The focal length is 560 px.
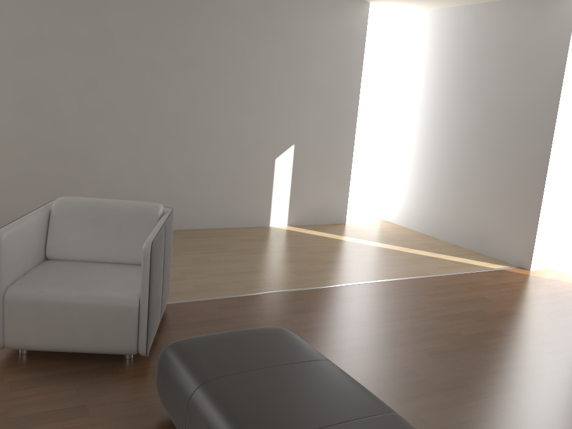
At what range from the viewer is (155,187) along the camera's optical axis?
5.58m

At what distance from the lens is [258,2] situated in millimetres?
5688

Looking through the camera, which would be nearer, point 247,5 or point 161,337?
point 161,337

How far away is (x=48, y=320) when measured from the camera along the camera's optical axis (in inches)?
109

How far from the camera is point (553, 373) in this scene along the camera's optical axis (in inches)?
126

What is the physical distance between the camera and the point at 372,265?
5.11 metres

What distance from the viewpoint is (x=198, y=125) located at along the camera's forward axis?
18.6 feet

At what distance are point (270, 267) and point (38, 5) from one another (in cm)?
297

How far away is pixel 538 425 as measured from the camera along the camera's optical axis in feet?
8.69

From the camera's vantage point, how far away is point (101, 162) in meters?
5.27

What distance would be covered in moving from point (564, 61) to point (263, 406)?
14.9 ft

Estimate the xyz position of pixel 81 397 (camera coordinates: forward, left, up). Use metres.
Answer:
(2.54, 0.93, -0.83)

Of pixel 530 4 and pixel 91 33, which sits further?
pixel 530 4

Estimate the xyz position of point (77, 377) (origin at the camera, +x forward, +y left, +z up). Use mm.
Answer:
(2708, 1006, -785)

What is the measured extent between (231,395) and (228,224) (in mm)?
4116

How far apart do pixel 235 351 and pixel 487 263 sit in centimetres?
390

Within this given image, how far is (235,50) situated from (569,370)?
4137 millimetres

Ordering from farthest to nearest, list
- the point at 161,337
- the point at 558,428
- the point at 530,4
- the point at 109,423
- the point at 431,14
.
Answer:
the point at 431,14, the point at 530,4, the point at 161,337, the point at 558,428, the point at 109,423

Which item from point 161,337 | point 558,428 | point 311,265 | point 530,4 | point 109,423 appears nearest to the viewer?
point 109,423

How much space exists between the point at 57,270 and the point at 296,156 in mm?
3630

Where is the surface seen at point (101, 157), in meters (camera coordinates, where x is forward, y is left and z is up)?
(5.26, 1.73, 0.54)

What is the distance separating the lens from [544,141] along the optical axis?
5244 millimetres

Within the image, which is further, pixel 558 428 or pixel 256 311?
pixel 256 311
